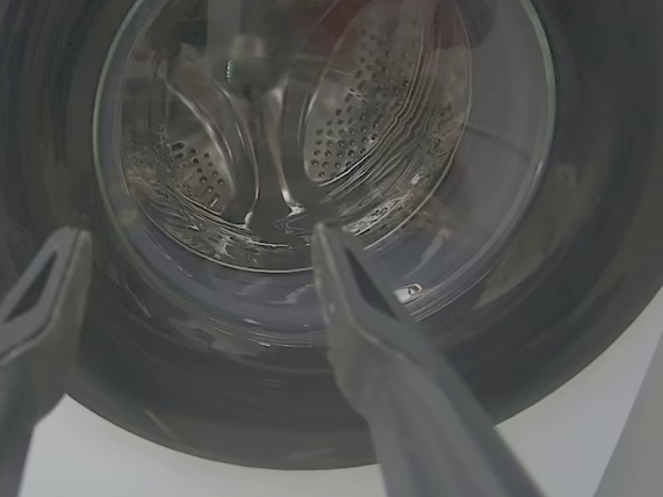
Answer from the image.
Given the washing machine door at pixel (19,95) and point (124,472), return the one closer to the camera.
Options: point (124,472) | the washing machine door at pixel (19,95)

the washing machine door at pixel (19,95)

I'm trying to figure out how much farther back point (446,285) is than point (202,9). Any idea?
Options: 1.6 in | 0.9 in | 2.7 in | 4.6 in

4.6 in

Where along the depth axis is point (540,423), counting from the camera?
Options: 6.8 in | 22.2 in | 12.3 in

22.2 in

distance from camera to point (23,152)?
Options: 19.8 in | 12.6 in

12.6 in

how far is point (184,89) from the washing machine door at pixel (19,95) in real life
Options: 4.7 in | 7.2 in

4.7 in

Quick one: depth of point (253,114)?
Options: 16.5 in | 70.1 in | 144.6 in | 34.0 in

16.5 in

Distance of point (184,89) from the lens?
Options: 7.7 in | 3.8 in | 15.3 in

15.3 in

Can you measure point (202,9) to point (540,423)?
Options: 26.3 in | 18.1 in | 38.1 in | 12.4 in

18.1 in

